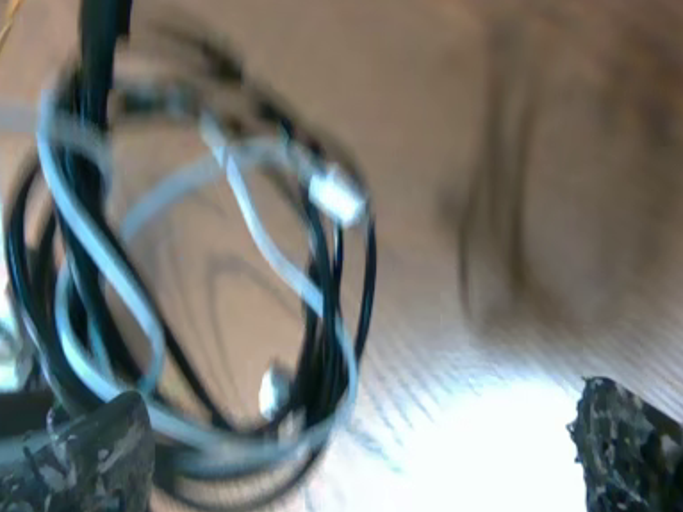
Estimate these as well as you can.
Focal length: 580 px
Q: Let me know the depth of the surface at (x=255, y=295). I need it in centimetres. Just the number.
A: 36.9
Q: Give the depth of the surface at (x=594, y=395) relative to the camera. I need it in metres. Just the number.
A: 0.092
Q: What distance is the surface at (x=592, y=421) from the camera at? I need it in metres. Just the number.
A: 0.091
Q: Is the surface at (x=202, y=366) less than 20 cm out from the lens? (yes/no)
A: no
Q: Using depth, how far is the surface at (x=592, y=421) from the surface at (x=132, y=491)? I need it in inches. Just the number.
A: 2.9
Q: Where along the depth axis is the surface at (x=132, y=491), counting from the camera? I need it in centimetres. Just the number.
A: 9.1
